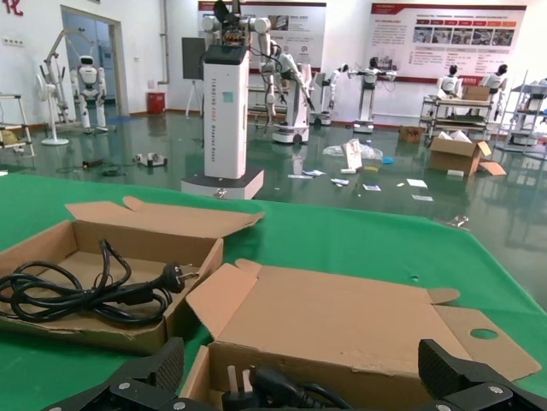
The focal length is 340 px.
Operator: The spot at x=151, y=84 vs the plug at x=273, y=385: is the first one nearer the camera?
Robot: no
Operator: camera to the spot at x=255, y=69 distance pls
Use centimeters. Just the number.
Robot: 623.5
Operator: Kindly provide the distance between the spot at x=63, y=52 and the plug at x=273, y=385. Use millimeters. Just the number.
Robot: 6862
